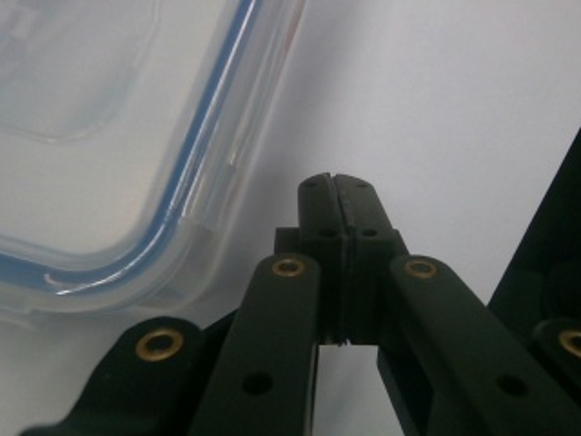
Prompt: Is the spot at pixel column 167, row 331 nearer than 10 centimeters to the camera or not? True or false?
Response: true

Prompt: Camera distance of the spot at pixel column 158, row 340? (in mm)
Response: 63 millimeters or so.

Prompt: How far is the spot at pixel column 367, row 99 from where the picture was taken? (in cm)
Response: 16.0 centimeters or so.

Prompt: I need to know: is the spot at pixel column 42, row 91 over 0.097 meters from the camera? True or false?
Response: true

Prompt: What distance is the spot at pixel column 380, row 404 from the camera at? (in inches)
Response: Approximately 4.8 inches.

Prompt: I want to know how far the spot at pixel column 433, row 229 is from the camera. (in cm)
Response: Looks like 14.2 centimeters.

